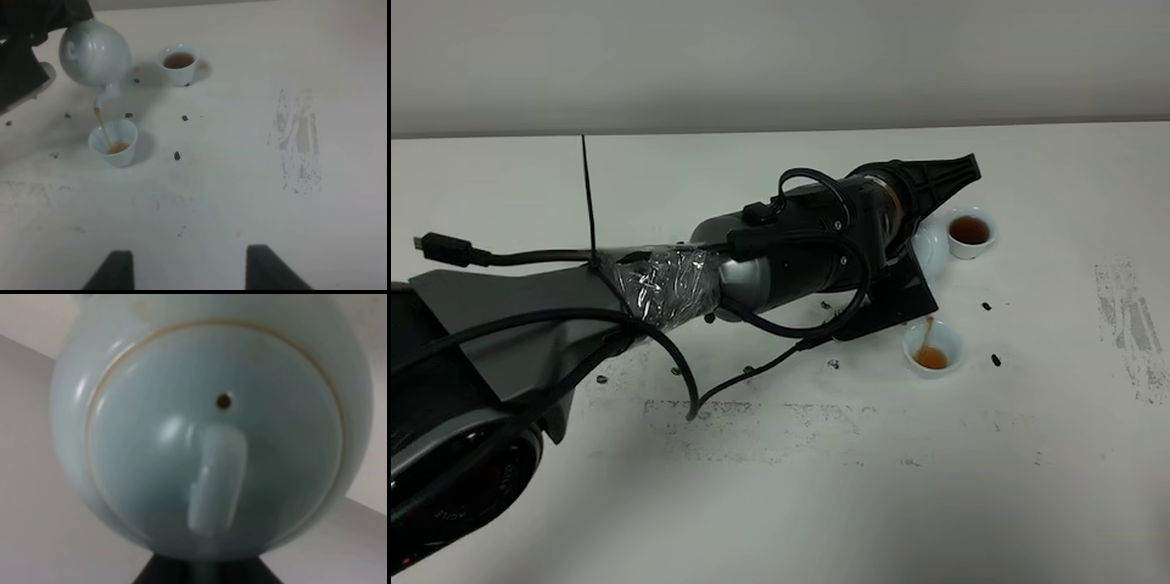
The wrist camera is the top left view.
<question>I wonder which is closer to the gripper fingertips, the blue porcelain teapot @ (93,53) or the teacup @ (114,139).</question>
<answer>Looks like the blue porcelain teapot.</answer>
